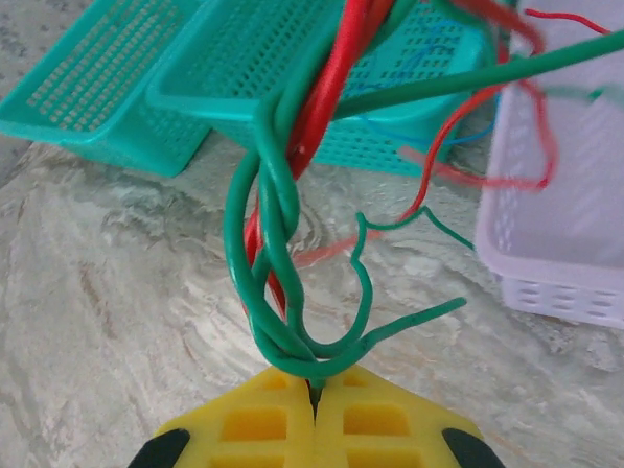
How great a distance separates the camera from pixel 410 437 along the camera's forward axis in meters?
0.062

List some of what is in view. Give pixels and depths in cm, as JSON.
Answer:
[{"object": "counter", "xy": [100, 282], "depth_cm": 40.1}]

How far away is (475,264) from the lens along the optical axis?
0.261 metres

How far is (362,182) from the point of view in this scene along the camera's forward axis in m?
0.332

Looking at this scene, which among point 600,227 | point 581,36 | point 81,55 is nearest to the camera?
point 600,227

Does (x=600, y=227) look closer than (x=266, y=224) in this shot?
No

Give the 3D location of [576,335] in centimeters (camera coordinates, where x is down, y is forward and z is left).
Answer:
(5.5, 21.8, -14.2)

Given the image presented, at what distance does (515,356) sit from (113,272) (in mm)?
357

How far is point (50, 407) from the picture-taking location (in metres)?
0.344

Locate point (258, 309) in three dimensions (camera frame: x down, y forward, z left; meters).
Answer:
(0.013, 0.068, 0.009)

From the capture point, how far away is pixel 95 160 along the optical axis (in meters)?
0.519

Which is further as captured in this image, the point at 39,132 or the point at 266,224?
the point at 39,132

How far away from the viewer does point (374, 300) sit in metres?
0.276

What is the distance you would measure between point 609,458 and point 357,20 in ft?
0.748

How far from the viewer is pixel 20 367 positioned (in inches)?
15.17

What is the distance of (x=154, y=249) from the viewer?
0.394 meters

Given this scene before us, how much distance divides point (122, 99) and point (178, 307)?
1.198 ft

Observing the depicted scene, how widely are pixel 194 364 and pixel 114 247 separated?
18.3 cm
